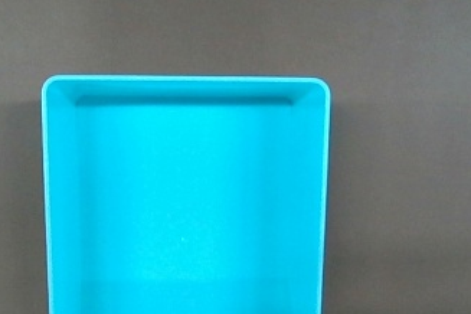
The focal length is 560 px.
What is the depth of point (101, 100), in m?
0.556
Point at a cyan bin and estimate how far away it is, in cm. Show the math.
Location: (183, 85)
Edge pixels: (46, 255), (324, 255)
Apparent span = 324 - 46 = 278 px
Physical span ≈ 23.7 cm
Distance from the camera = focal length * physical span / apparent span = 560 * 23.7 / 278 = 47.7 cm
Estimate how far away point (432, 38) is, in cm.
56.0
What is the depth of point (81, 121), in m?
0.560
